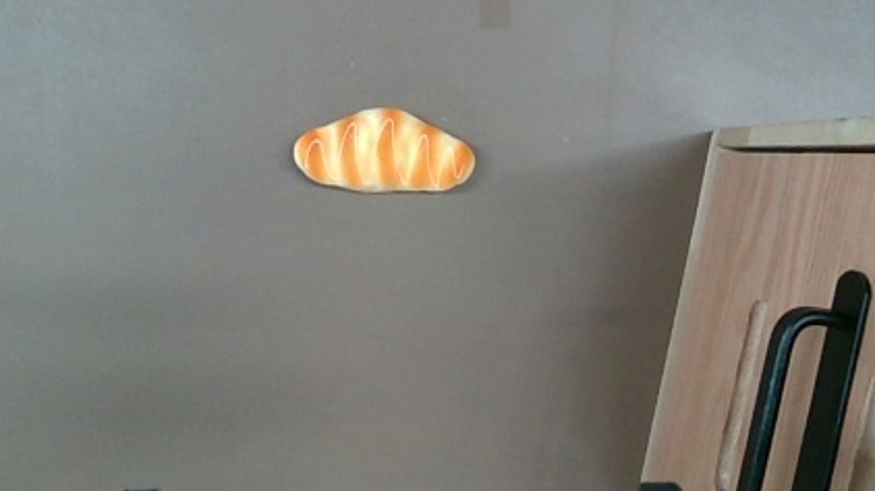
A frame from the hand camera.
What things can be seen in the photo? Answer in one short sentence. There is a toy croissant on a grey surface and a wooden piece with a black handle.
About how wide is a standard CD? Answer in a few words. About 12 centimetres
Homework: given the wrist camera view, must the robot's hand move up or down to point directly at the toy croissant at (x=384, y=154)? In the gripper's camera frame, the direction toward the toy croissant at (x=384, y=154) is up.
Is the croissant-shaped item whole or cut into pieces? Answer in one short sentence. The croissant-shaped item is whole.
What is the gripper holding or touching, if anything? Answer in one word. Nothing
